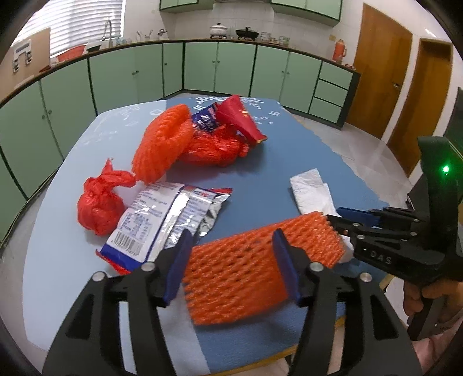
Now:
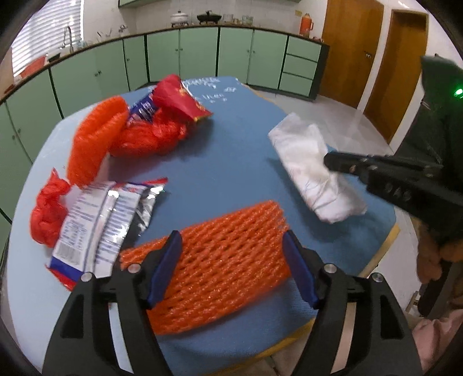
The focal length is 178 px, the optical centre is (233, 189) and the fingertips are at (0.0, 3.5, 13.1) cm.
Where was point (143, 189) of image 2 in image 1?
[213, 195]
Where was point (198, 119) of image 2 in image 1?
[260, 141]
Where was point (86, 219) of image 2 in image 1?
[152, 214]
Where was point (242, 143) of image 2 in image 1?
[290, 167]
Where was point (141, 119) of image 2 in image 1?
[201, 130]
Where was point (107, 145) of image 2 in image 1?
[181, 150]
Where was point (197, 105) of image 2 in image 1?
[257, 127]
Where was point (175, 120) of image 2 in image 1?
[236, 137]
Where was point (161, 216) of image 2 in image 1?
[222, 222]
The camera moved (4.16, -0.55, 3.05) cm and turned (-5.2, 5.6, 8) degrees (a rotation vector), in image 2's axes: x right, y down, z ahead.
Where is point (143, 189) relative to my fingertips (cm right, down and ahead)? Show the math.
Match in image 1: (213, 195)
Lens distortion: too large to triangulate
Depth by eye ≈ 13.9 cm
Right of the camera ≈ -7.7 cm
Down from the camera ≈ 0.0 cm
Offset = (right, down, depth) - fingertips = (-7.7, 0.0, 13.9) - (0.0, 3.5, 13.1) = (-7.7, -3.5, 0.8) cm
Between the fingers? no
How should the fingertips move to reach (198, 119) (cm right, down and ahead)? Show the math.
Match in image 1: (260, 141)
Lens distortion: too large to triangulate
Depth by eye ≈ 18.1 cm
Right of the camera ≈ -3.8 cm
Down from the camera ≈ -7.7 cm
Offset = (right, down, depth) - fingertips = (-3.8, -7.7, 18.1) - (0.0, 3.5, 13.1) = (-3.8, -11.2, 5.0) cm
Between the fingers? no
